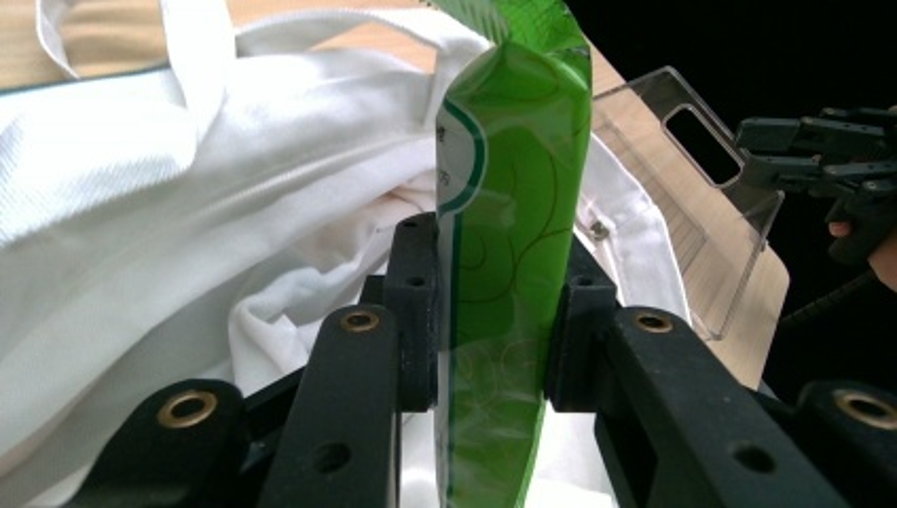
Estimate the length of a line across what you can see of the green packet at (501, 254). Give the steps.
True span ≈ 2.3 cm
Edges: (438, 254), (568, 254)
Span in the image = 568 − 438 = 130 px
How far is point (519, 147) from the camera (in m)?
0.071
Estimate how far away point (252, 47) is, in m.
0.181
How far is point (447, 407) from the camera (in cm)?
9.5
